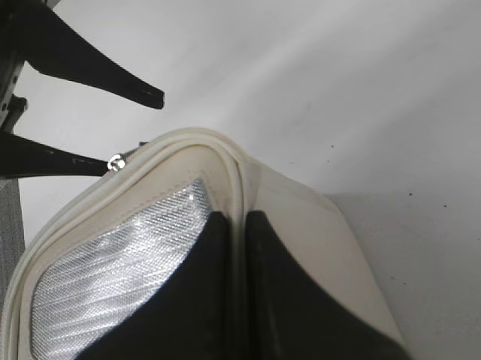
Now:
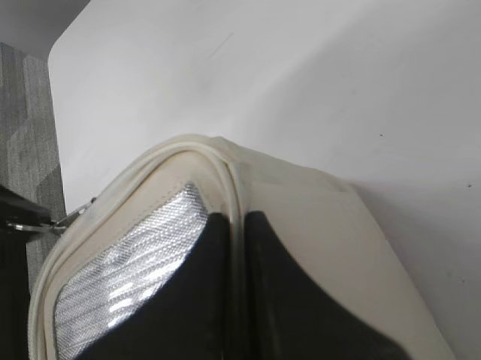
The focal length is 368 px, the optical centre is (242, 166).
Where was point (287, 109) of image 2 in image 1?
[262, 118]
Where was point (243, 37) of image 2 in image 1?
[222, 46]
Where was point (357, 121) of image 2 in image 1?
[328, 133]
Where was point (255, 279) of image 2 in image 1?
on the gripper
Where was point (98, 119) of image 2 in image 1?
[71, 119]
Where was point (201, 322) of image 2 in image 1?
on the gripper
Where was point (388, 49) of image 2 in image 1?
[358, 66]
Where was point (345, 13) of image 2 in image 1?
[320, 30]
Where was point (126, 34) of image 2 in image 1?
[103, 36]
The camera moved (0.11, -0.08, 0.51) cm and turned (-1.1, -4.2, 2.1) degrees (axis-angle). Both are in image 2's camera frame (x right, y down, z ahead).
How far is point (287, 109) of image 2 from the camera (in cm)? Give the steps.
Match in image 1: (262, 118)
Lens distortion: small
With the camera's turn undone = (262, 118) rotated by (1.1, 4.2, -2.1) degrees = (287, 109)
Shift in x = 287 - 287 = 0 px, too small to triangulate
Depth by eye ~ 28.2 cm
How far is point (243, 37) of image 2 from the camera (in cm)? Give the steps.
Match in image 1: (222, 46)
Lens distortion: small
With the camera's turn undone = (222, 46) rotated by (1.1, 4.2, -2.1) degrees = (244, 39)
Shift in y = 39 - 37 = 2 px, too small to triangulate
Depth by eye ~ 33.5 cm
